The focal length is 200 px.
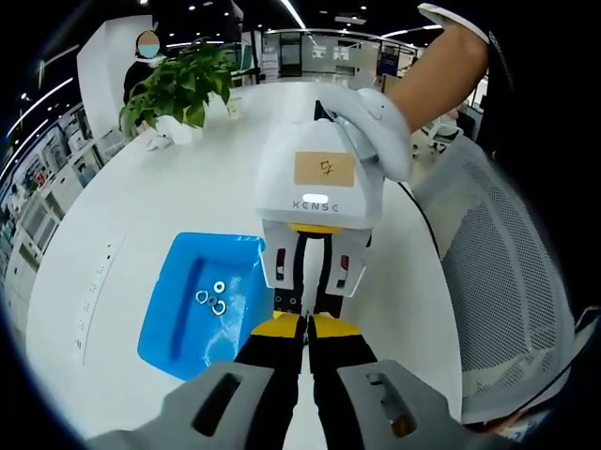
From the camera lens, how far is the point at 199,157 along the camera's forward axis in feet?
1.488

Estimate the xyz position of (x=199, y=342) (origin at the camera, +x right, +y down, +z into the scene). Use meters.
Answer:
(-0.122, 0.135, 0.176)

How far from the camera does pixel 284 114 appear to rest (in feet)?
2.171

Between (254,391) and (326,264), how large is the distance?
11.9 centimetres

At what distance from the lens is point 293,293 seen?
15.7cm

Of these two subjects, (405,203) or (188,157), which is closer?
(405,203)

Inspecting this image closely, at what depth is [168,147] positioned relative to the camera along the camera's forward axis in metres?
0.530

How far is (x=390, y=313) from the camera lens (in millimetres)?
207

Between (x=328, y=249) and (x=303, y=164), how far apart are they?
8.6 centimetres

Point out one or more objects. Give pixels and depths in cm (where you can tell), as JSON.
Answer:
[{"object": "mesh chair", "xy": [512, 282]}, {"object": "container", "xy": [179, 323], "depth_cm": 18.7}]

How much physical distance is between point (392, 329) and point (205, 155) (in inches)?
21.80

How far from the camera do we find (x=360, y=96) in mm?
77

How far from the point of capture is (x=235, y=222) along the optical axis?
11.90 inches

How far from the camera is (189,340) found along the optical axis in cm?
17.6

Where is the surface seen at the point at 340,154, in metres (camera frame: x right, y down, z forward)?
(0.016, -0.032, 0.082)

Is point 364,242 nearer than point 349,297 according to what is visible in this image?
Yes

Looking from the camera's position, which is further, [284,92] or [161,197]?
[284,92]

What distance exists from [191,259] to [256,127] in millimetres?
503
